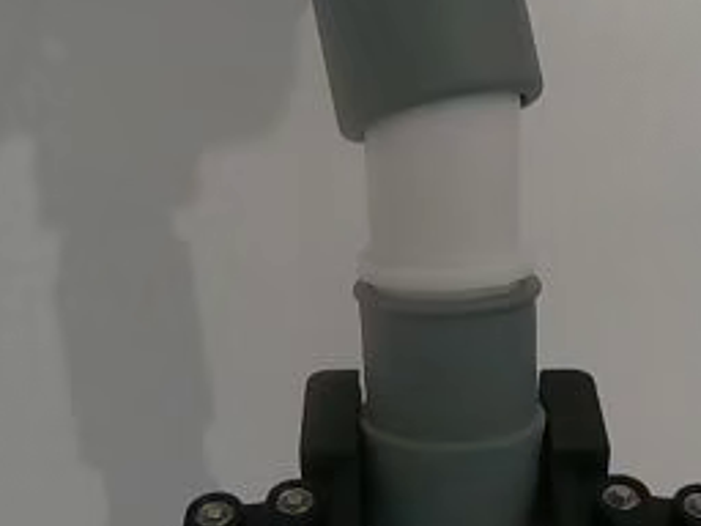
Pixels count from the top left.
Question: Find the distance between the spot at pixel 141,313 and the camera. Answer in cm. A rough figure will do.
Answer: It's about 26 centimeters away.

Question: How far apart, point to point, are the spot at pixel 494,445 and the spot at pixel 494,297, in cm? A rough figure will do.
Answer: About 2 centimeters.

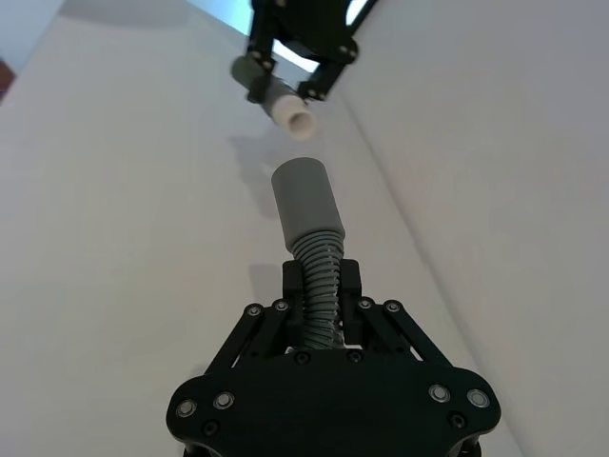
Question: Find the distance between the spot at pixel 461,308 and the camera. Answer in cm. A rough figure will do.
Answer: It's about 51 centimeters away.

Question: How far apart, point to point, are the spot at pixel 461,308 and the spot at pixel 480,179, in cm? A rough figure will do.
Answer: About 19 centimeters.

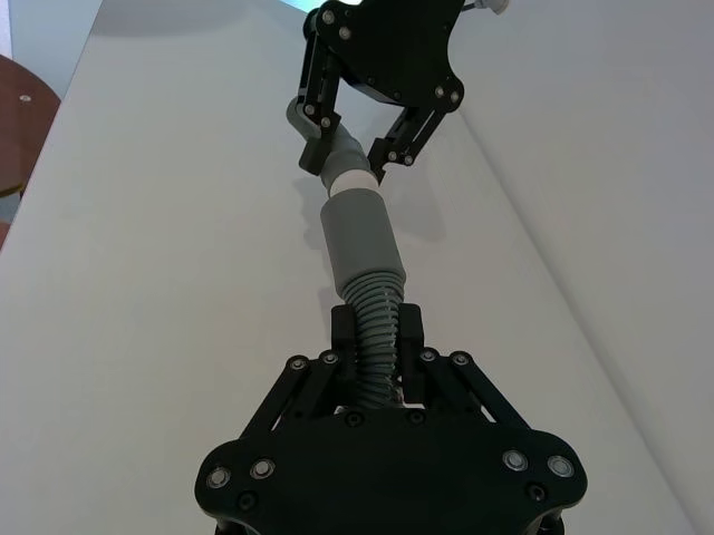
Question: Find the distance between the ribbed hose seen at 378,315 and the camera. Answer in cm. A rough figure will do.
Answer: It's about 17 centimeters away.

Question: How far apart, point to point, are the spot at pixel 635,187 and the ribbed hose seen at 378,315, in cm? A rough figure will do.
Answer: About 44 centimeters.

